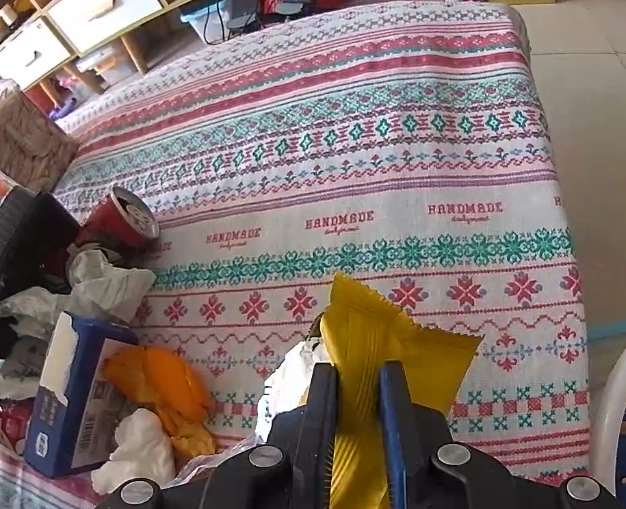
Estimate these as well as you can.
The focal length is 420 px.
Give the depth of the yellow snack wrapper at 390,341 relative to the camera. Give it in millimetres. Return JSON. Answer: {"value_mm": 126}
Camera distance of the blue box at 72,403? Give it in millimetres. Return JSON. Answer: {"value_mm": 182}
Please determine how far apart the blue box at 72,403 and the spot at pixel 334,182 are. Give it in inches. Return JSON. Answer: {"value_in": 7.6}
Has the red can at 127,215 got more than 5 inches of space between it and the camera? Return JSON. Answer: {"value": true}
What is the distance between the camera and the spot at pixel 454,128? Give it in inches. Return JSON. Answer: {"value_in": 9.6}
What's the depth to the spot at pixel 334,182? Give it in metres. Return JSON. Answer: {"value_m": 0.249}
